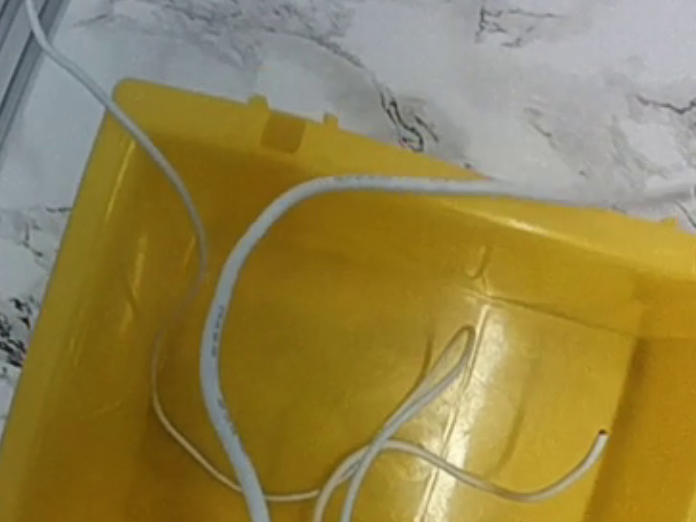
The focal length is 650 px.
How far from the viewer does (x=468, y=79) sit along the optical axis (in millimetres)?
203

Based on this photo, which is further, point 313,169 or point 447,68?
point 447,68

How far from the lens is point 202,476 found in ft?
0.59

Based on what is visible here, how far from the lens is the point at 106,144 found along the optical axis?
0.12 m

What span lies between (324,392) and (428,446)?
0.04 m

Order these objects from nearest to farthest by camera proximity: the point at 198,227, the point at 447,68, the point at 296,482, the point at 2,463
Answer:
the point at 2,463 → the point at 198,227 → the point at 296,482 → the point at 447,68

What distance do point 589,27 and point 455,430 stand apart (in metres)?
0.14

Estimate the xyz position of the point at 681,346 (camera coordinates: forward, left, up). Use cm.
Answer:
(17.5, -9.9, -2.5)

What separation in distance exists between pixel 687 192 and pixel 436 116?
0.303 feet

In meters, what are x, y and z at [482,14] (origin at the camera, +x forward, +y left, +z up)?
(0.206, -0.047, 0.082)

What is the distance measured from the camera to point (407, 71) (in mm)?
202

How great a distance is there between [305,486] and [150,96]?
4.74 inches

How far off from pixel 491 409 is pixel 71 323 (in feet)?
0.41

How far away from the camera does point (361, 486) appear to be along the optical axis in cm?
18.3

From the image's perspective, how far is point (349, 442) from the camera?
184 mm

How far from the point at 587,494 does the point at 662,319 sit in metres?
0.06

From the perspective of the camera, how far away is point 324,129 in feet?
0.39

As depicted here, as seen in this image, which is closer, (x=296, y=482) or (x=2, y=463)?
(x=2, y=463)

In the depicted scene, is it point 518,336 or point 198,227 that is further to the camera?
point 518,336

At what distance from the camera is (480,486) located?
185mm

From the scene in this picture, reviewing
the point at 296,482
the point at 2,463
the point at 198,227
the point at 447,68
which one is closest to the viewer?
the point at 2,463

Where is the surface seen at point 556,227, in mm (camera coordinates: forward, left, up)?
(118, -39, 6)

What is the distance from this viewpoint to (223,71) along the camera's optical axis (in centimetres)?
19.8
